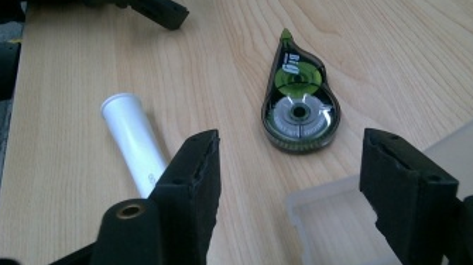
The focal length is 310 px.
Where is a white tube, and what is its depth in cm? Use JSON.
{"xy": [134, 143], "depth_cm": 18.1}
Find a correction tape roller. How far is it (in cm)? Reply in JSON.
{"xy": [298, 99], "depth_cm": 19.4}
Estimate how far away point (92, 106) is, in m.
0.227
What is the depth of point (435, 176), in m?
0.069
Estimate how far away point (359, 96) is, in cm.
20.8
